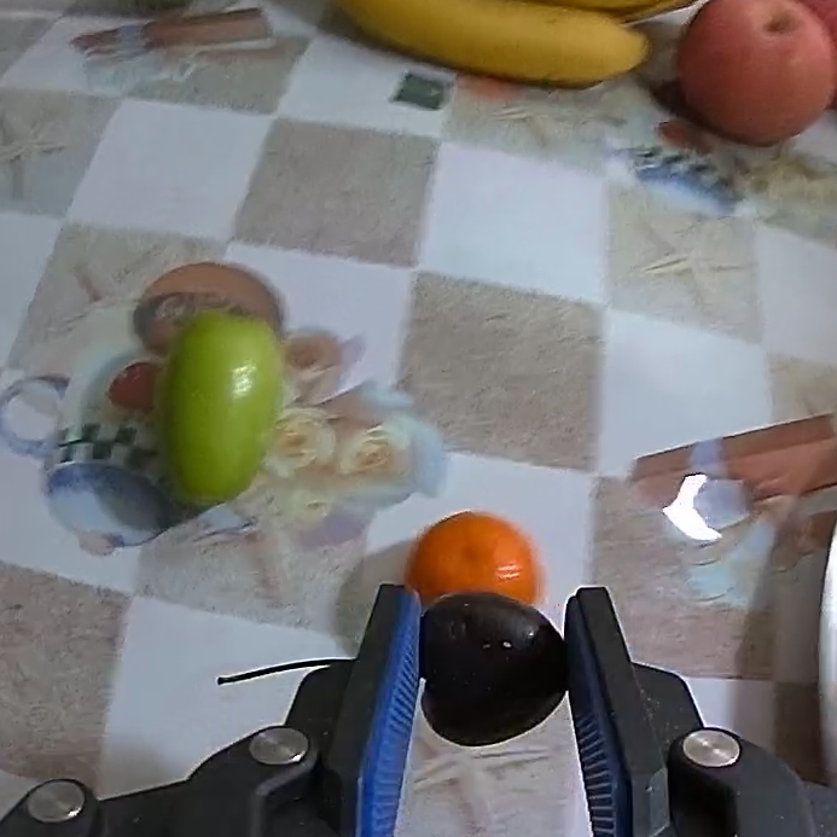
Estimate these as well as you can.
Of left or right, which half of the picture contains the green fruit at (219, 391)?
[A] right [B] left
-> [B] left
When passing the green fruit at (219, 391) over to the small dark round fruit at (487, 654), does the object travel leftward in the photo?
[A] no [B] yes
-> [A] no
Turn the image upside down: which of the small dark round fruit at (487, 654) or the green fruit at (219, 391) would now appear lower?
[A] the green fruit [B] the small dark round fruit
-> [A] the green fruit
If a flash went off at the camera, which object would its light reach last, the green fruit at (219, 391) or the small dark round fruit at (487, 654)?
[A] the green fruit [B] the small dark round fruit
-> [A] the green fruit
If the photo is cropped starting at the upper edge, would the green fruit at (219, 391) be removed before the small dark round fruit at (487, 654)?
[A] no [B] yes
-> [B] yes
